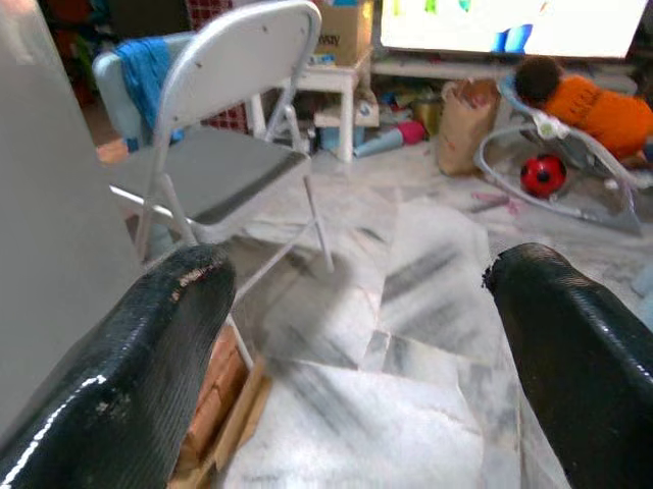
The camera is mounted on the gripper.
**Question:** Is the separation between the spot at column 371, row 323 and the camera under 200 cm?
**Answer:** yes

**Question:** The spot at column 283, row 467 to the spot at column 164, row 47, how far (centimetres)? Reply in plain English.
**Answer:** The 3D distance between the spot at column 283, row 467 and the spot at column 164, row 47 comes to 95.1 cm.

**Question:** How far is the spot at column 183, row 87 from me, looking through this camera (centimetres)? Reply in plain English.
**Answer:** The picture puts the spot at column 183, row 87 at a depth of 58.4 cm.

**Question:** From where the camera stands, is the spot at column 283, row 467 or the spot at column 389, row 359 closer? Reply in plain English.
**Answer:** In this photo, of the spot at column 283, row 467 and the spot at column 389, row 359, the one closer to the camera is the spot at column 283, row 467.

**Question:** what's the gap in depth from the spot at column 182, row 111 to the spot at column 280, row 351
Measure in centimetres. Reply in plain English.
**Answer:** How much farther the spot at column 280, row 351 is than the spot at column 182, row 111 from the camera: 38.2 cm.

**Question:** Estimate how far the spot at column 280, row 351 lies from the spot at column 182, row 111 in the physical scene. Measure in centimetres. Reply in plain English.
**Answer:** The straight-line distance between the spot at column 182, row 111 and the spot at column 280, row 351 is 61.6 cm.

